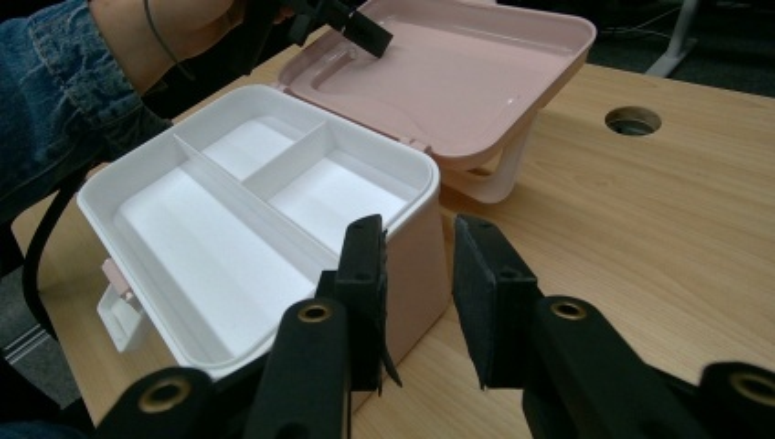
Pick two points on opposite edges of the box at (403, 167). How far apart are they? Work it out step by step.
Physical size ≈ 34.3 cm
Endpoints: (119, 347), (585, 53)
Size in the image = √((585 − 119)² + (347 − 53)²) = 551 px
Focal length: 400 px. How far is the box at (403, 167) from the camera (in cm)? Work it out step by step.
Distance from the camera = focal length × physical size / size in the image = 400 × 34.3 / 551 = 24.9 cm
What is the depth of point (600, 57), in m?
1.611
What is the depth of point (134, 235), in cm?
26.8
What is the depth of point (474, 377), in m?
0.265
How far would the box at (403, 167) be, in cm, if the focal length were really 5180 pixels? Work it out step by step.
Distance from the camera = focal length × physical size / size in the image = 5180 × 34.3 / 551 = 322.5 cm
